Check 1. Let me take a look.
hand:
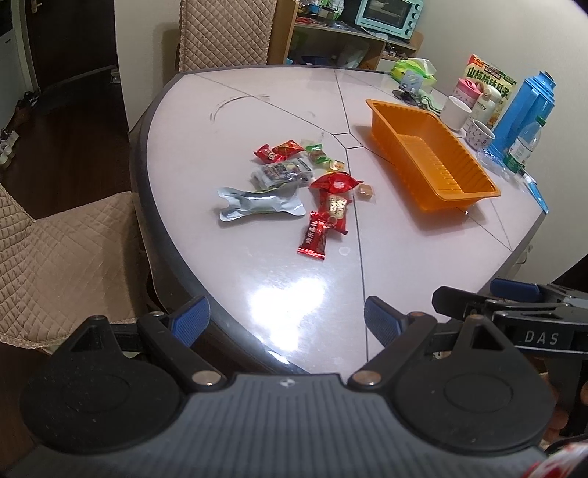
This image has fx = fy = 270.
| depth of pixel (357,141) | 511 mm |
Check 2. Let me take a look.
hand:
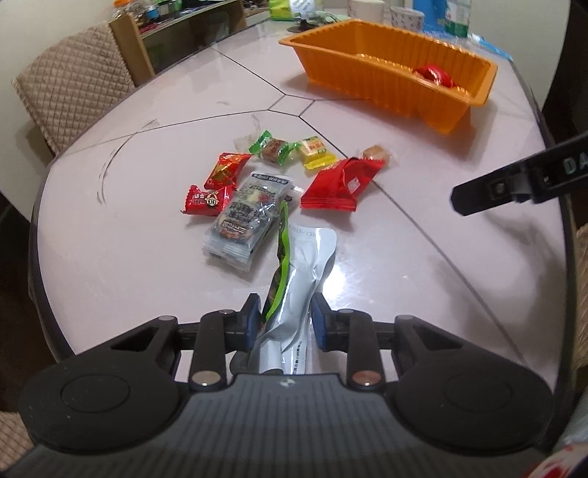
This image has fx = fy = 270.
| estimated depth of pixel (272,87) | 360 mm |
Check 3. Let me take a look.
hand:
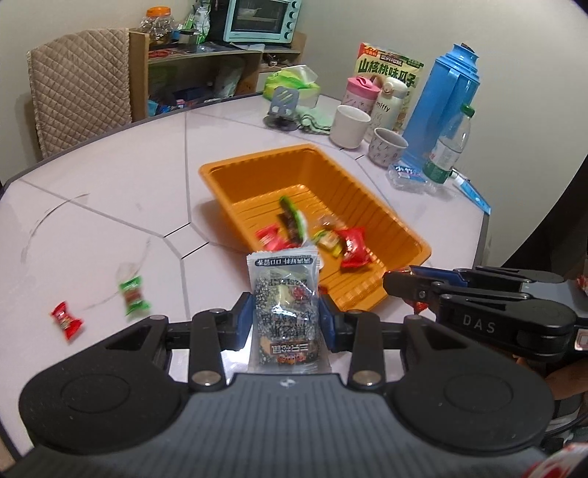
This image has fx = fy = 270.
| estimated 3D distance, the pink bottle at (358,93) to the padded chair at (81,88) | 1007 mm |
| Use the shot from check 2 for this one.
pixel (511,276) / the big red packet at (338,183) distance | 170 mm |
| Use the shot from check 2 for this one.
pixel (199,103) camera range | 359 mm |
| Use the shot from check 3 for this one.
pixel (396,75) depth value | 653 mm |
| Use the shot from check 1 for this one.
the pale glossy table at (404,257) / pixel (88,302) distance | 690 mm |
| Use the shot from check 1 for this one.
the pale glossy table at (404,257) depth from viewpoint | 367 mm |
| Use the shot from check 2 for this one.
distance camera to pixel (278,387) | 58 mm |
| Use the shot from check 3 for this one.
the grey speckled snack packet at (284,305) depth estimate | 147 mm |
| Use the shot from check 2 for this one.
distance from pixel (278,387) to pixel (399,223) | 186 mm |
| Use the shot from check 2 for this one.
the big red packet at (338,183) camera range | 200 mm |
